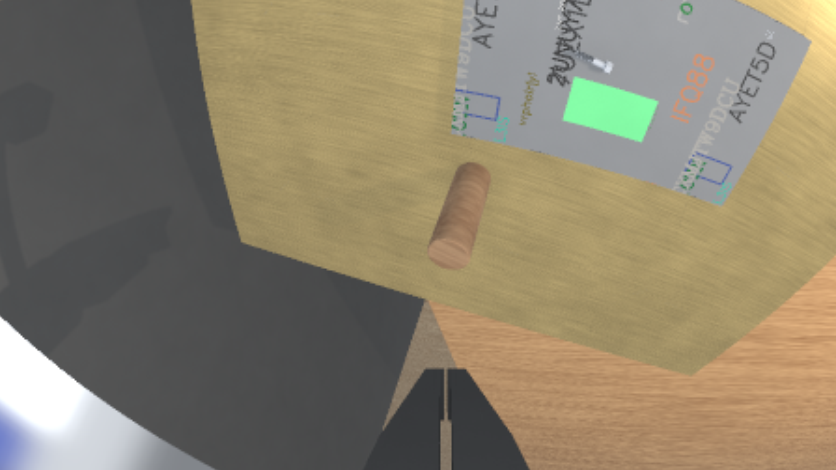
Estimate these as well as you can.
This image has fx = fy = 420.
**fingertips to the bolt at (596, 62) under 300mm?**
yes

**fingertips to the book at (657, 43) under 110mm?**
no

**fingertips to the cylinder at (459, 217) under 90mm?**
no

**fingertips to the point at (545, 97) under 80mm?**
no

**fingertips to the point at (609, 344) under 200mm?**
no

